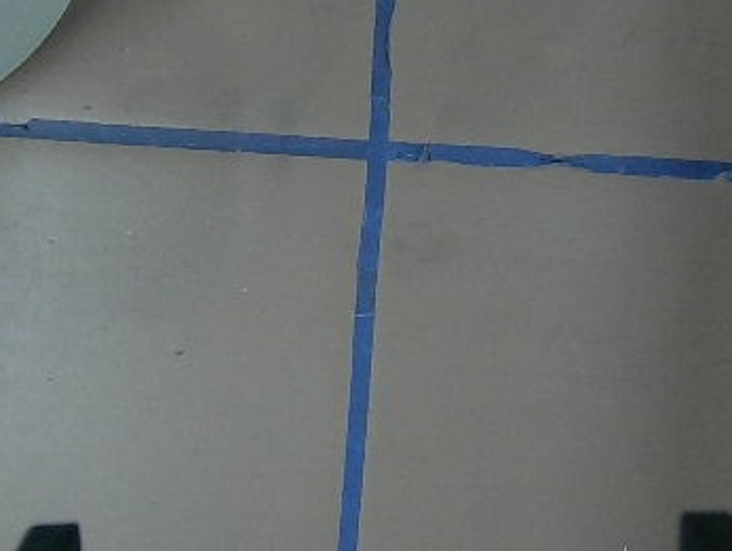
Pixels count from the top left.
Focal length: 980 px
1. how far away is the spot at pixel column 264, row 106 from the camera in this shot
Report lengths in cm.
48.1 cm
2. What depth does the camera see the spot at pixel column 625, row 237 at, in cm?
50.8 cm
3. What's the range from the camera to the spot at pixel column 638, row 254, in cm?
51.0 cm
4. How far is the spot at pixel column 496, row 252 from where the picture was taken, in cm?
50.4 cm
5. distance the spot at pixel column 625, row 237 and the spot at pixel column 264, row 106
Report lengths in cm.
19.6 cm
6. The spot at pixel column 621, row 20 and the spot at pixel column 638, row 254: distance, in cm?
11.9 cm
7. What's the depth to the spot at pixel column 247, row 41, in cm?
47.5 cm
